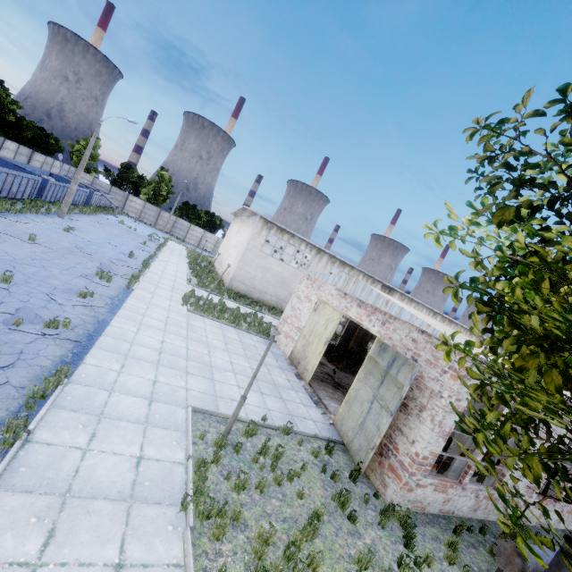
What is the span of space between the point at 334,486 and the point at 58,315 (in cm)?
1033

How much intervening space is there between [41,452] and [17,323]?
4814mm

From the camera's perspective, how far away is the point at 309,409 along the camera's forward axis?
11.8 metres

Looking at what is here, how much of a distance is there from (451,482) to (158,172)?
199 ft

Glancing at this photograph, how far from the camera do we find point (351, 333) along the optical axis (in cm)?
2153

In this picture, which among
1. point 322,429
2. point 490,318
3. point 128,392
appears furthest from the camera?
point 322,429

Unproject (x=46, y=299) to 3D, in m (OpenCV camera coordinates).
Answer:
(-8.63, 0.50, 10.28)

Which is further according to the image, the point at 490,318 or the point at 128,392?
the point at 128,392

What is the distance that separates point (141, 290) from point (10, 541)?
1360 cm

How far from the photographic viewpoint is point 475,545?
27.5ft

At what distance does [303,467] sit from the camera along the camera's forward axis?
7.98m

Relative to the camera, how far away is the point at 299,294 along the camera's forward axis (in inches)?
731

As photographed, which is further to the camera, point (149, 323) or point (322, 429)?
point (149, 323)

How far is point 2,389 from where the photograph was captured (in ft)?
19.6

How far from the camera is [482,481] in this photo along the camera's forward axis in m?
10.3

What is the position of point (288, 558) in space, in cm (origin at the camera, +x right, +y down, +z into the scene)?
(4, 502, 528)

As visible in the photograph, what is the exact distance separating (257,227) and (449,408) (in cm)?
2268

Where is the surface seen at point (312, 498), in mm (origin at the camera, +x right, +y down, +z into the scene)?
(659, 5308, 7152)

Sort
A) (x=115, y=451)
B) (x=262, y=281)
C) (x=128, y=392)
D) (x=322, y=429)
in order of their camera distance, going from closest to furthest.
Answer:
1. (x=115, y=451)
2. (x=128, y=392)
3. (x=322, y=429)
4. (x=262, y=281)

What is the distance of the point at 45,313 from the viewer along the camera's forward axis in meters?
9.44

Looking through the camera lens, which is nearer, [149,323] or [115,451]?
[115,451]

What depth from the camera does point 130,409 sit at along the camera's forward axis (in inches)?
280

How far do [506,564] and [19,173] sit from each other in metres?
32.7
